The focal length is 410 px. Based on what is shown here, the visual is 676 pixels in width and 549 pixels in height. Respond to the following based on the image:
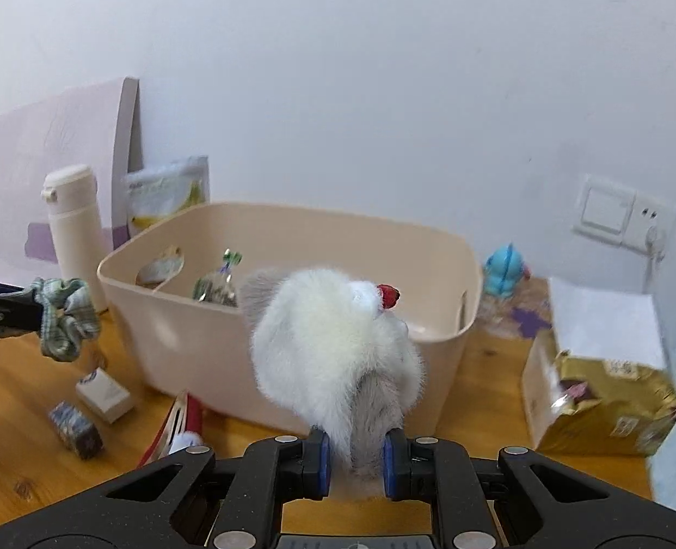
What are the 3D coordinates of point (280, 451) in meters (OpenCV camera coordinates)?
(-0.014, 0.042, 0.091)

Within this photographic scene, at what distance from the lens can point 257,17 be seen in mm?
562

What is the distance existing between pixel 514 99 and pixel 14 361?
28.67 inches

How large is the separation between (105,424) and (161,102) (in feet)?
2.004

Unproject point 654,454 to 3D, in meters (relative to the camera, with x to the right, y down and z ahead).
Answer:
(0.292, 0.155, 0.262)

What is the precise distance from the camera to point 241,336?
24.7 centimetres

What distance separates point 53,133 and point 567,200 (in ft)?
3.312

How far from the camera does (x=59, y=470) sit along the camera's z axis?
242 mm

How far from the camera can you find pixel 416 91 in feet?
1.796

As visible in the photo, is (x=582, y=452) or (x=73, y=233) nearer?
(x=582, y=452)

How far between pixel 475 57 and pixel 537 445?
1.650 ft

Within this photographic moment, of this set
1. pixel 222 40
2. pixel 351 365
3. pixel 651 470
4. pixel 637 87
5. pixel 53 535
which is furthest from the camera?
pixel 222 40

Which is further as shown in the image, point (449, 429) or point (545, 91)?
point (545, 91)

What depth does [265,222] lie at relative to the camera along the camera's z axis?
43.9 cm

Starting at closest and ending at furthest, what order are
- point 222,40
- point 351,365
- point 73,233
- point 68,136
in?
point 351,365 < point 73,233 < point 222,40 < point 68,136

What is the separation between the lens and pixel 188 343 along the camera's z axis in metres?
0.267

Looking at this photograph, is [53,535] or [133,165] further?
[133,165]

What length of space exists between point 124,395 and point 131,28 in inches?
28.16

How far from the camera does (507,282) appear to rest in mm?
513

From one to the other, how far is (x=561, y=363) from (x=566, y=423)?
50 millimetres

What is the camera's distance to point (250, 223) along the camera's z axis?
443 millimetres

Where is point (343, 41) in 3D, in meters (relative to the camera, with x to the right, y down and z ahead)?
(0.003, -0.357, 0.545)

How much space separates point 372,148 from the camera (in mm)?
603
